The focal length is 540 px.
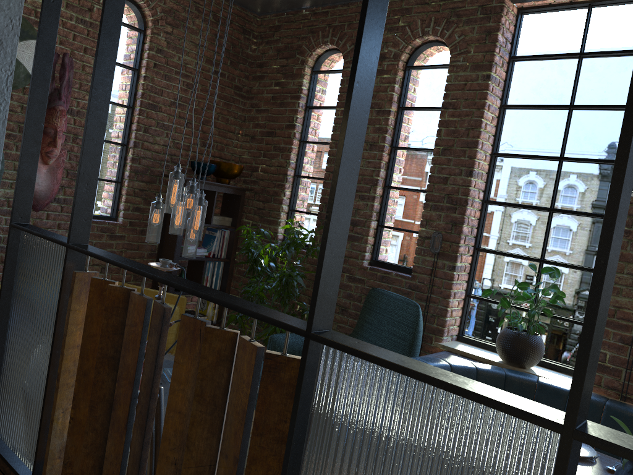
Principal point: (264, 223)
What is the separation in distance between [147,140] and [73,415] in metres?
3.53

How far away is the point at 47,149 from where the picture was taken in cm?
381

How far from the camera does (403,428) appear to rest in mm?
710

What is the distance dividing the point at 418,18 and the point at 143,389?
12.4 ft

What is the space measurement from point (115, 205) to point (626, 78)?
3.74 m

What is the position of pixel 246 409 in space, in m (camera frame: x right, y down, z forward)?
(-0.03, 0.30, 0.87)

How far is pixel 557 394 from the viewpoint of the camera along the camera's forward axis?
10.1ft

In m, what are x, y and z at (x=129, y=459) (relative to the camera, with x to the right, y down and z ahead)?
(-0.27, 0.47, 1.09)

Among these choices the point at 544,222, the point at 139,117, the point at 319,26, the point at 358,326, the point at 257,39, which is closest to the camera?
the point at 544,222

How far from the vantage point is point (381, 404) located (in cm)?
73

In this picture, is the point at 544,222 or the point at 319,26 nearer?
the point at 544,222

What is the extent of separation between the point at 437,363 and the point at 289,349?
1048 mm

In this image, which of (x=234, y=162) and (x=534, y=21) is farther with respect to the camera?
(x=234, y=162)

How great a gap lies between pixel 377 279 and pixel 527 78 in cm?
176

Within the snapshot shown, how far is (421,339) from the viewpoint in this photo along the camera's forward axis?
354 centimetres

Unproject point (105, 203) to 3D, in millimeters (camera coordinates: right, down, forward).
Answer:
(-1307, -161, 4466)

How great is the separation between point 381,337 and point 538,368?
0.99 meters

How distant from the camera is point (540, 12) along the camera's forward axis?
148 inches

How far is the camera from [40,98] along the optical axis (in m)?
1.50

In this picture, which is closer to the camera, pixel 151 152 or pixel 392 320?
pixel 392 320

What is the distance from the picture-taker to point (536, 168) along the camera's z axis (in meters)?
3.70

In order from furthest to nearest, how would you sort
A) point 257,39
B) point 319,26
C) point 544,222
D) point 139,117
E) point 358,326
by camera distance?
point 257,39, point 319,26, point 139,117, point 358,326, point 544,222

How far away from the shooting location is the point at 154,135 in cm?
456
